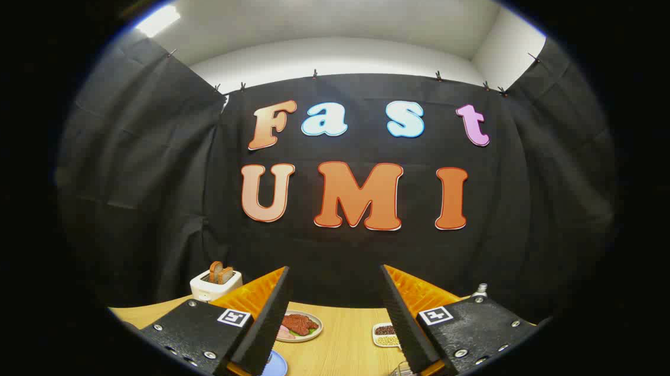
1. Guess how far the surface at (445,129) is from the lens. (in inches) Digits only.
31.5
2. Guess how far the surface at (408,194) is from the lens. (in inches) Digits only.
30.7
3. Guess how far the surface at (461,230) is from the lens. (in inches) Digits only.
28.2
